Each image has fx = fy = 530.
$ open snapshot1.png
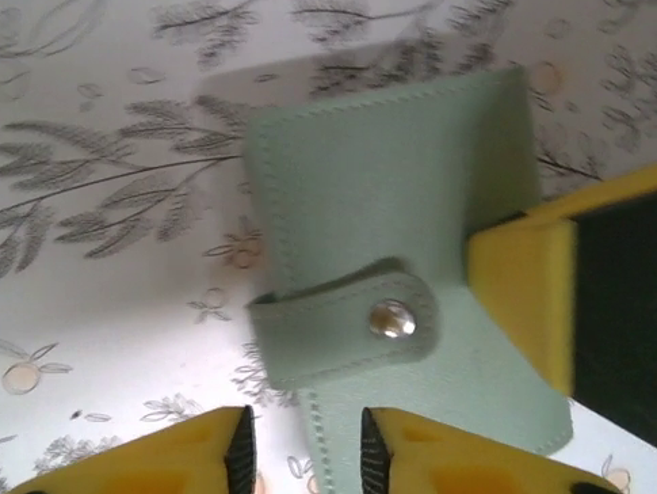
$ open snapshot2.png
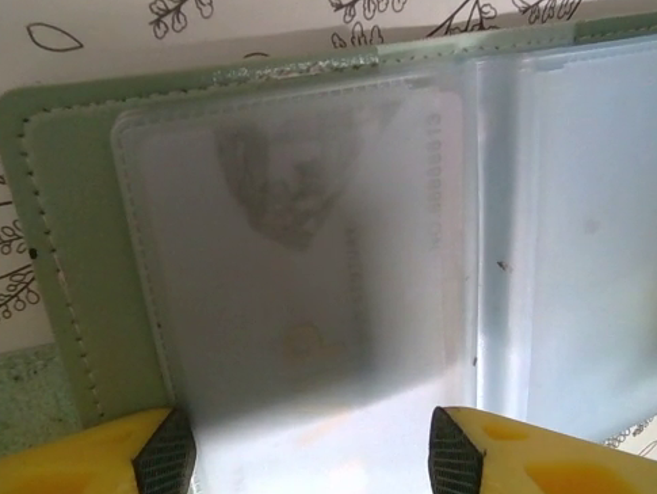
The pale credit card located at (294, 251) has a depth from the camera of 8.9 cm.
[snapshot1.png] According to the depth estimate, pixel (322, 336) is 12.6 cm from the camera.
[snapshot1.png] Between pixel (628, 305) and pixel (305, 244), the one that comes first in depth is pixel (628, 305).
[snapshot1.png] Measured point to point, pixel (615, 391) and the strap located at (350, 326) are 5.5 cm apart.
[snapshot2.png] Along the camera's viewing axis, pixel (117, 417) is 8.7 cm out.
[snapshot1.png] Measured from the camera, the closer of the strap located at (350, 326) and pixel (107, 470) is pixel (107, 470).
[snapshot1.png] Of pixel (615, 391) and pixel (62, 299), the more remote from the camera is pixel (62, 299).
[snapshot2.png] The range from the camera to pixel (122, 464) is 7.0 cm.
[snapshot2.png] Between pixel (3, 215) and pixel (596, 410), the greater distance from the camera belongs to pixel (596, 410).
